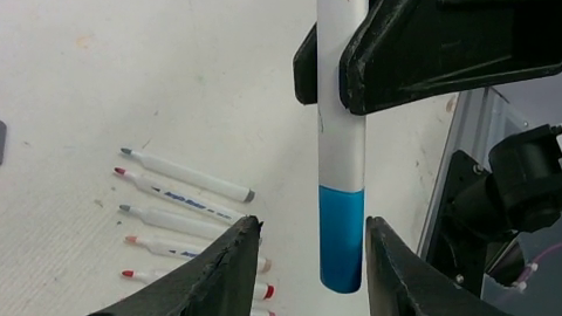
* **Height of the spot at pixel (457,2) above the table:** 0.297 m.
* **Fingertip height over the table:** 0.226 m.
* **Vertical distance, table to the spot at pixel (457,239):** 0.016 m.
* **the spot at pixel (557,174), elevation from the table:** 0.150 m.
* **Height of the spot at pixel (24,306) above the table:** 0.000 m.
